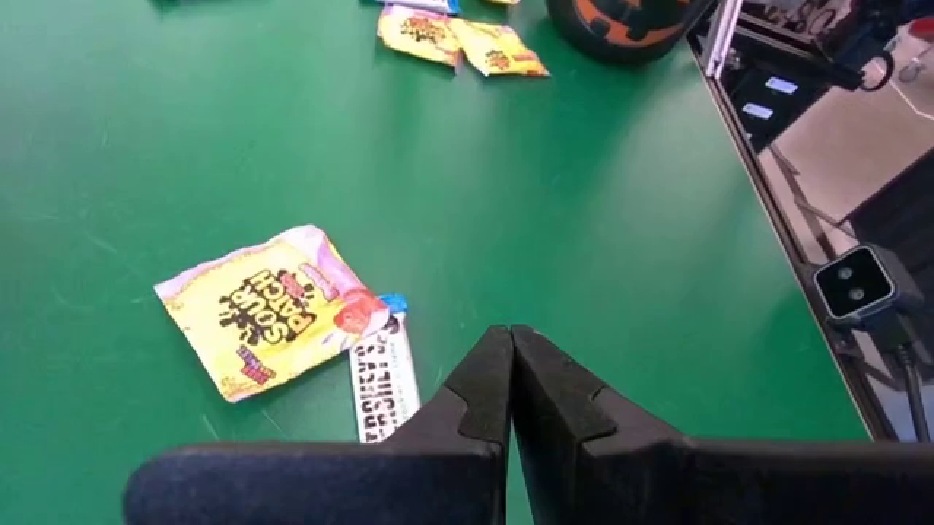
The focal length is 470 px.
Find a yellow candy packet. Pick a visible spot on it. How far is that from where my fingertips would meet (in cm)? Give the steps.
Where the fingertips would meet: at (513, 349), depth ≈ 11.0 cm
Yellow candy packet: at (270, 306), depth ≈ 21.5 cm
Ahead = object depth − fingertip depth = 21.5 − 11.0 = 10.5 cm
Right of the fingertips ≈ -10.1 cm
Down from the fingertips ≈ -0.1 cm
Total distance = √(ahead² + right² + down²) = √(10.5² + (-10.1)² + (-0.1)²) = 14.6 cm
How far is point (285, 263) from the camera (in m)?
0.231
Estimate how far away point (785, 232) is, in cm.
39.3
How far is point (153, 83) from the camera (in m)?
0.285
